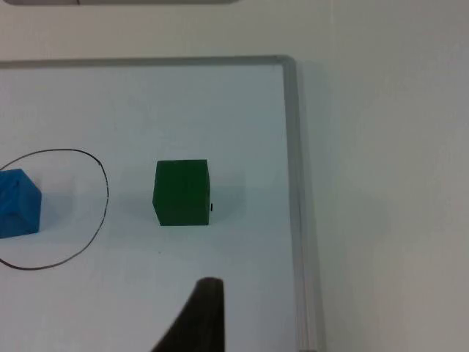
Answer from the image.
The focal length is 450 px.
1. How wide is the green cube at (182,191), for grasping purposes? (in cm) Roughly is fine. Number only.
5
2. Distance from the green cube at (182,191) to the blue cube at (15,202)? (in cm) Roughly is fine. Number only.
15
